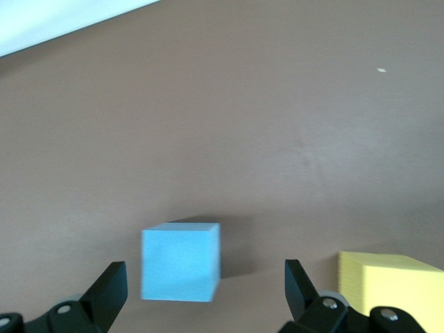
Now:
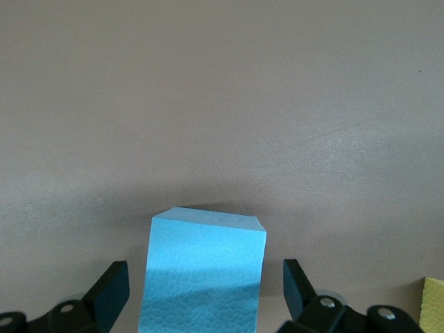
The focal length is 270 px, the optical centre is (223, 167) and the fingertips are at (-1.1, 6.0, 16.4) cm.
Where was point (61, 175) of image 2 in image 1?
[89, 209]
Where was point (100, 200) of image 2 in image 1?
[116, 223]
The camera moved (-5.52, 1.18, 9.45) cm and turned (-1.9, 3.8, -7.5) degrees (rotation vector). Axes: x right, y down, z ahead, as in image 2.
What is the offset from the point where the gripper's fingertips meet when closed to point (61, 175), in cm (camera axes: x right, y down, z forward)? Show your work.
In image 1: (89, 209)
Lens distortion: small
With the camera's turn undone = (89, 209) rotated by (1.9, -3.8, 7.5) degrees = (63, 182)
Parallax in y = 182 - 175 = 7 px, too small to triangulate
Depth by eye ~ 20.1 cm
Right of the camera = (x - centre x) * depth / focal length = (61 - 223) * 20.1 / 270 = -12.1 cm
Down from the camera = (y - centre y) * depth / focal length = (175 - 167) * 20.1 / 270 = 0.6 cm
From the fingertips = (right, down, depth) - fingertips = (-12.1, 0.6, 20.1) - (-1.1, 6.0, 16.4) = (-11.0, -5.4, 3.7) cm
Would closing now pinch that exact spot? no
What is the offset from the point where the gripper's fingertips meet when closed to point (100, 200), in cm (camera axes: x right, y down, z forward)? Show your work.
In image 1: (116, 223)
Lens distortion: small
With the camera's turn undone = (116, 223) rotated by (1.9, -3.8, 7.5) degrees = (89, 199)
Parallax in x = 89 - 100 = -11 px
Pixels from centre = 89 - 223 = -134 px
Depth = (focal length * move right - pixels from centre * move ahead) / parallax = (270 * (-5.52) - (-134) * 9.45) / (-11) = (-1490.4 - (-1266.3)) / (-11) = -224.1 / (-11) = 20.4 cm
Right of the camera = (x - centre x) * depth / focal length = (100 - 223) * 20.4 / 270 = -9.3 cm
Down from the camera = (y - centre y) * depth / focal length = (200 - 167) * 20.4 / 270 = 2.5 cm
From the fingertips = (right, down, depth) - fingertips = (-9.3, 2.5, 20.4) - (-1.1, 6.0, 16.4) = (-8.2, -3.5, 4.0) cm
Would closing now pinch that exact spot? no
